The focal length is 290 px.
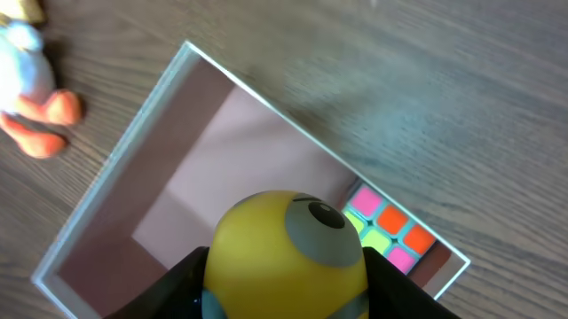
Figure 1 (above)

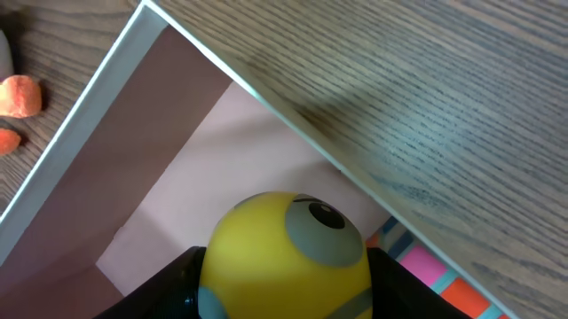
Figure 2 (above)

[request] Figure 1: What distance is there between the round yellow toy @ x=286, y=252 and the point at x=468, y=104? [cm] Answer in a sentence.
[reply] A string stretched from the round yellow toy @ x=286, y=252 to the point at x=468, y=104 would measure 21.5 cm.
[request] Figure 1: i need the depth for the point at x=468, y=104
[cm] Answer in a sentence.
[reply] The point at x=468, y=104 lies at roughly 22.0 cm from the camera.
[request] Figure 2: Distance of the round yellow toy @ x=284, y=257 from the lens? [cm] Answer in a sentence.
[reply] The distance from the camera to the round yellow toy @ x=284, y=257 comes out to 7.2 cm.
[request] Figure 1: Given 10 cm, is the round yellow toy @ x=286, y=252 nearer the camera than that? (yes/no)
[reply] Yes
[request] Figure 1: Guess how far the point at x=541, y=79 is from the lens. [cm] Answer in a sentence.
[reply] Seen from the camera, the point at x=541, y=79 lies at a depth of 20.9 cm.
